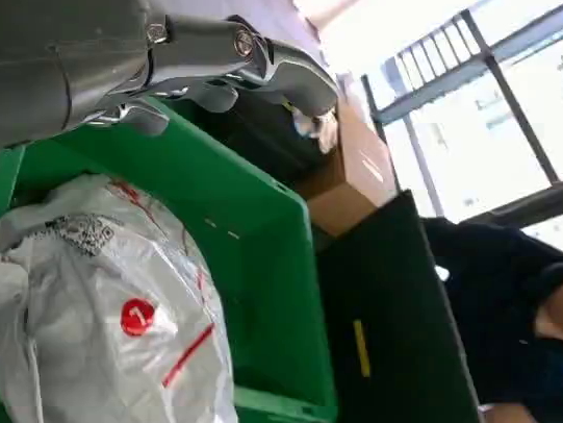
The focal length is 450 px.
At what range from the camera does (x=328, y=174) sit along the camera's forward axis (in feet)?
2.621

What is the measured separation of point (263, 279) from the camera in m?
0.600

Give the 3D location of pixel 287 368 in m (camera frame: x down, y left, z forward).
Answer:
(0.185, -0.006, 0.524)

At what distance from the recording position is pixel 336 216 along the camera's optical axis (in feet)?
2.729

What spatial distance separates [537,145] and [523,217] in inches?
19.31

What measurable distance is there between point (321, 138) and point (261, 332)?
37.3cm

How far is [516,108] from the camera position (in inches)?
121.90

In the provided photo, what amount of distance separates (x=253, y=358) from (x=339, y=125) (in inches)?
19.40

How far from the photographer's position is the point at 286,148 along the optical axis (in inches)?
29.70

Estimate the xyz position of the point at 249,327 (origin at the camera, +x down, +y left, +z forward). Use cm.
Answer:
(15.0, 4.3, 57.2)

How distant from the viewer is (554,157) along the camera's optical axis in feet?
9.508

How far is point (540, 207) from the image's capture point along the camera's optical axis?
277.4cm

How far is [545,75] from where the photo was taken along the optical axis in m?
3.054

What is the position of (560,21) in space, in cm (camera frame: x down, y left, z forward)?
(-120.2, -174.9, 307.4)

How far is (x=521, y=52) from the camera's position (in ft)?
10.442
